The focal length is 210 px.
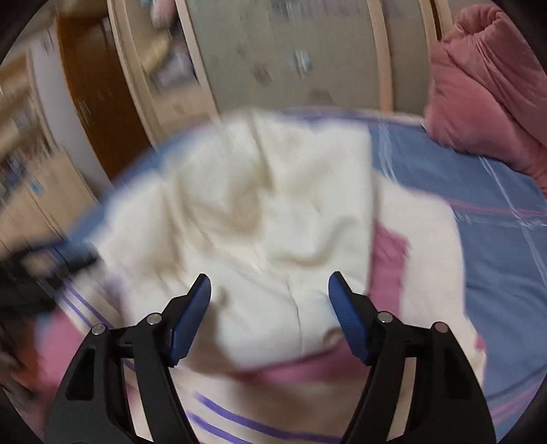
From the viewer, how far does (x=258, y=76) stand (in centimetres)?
72.4

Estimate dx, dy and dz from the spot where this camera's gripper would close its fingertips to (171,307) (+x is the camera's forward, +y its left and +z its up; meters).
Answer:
(-0.047, 0.046, -0.002)

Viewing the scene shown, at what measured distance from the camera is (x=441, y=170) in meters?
0.329

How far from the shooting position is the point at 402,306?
14.1 centimetres

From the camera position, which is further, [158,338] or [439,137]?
[439,137]

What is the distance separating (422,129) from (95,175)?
6.312ft

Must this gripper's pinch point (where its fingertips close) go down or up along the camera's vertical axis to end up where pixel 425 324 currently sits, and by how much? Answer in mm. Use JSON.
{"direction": "down", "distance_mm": 43}

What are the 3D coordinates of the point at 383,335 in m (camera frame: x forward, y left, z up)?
(0.064, -0.043, -0.043)

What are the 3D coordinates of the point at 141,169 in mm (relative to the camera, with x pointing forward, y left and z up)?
(672, 490, 203)

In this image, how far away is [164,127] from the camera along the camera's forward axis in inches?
43.65

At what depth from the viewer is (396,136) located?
1.521ft

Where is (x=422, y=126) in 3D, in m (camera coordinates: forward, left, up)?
(0.481, -0.472, 0.303)

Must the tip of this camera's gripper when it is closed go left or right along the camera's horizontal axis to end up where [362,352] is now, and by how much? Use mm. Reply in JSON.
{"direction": "right", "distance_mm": 35}

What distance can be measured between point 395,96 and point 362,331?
0.906m

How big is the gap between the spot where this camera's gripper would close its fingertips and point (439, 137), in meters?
0.564

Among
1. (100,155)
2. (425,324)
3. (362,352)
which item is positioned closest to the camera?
(362,352)

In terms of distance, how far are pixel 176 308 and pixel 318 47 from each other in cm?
87.6

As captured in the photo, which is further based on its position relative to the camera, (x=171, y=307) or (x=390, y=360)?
(x=171, y=307)

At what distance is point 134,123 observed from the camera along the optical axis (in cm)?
146.9

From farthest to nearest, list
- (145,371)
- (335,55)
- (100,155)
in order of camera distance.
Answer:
1. (100,155)
2. (335,55)
3. (145,371)

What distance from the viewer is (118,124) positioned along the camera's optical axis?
4.131ft

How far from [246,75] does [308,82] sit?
264mm

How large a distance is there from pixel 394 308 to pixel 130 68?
4.791 feet

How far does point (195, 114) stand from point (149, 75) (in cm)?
42.5

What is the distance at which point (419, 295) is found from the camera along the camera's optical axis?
0.456 feet

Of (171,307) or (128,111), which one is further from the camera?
(128,111)

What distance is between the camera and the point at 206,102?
859 millimetres
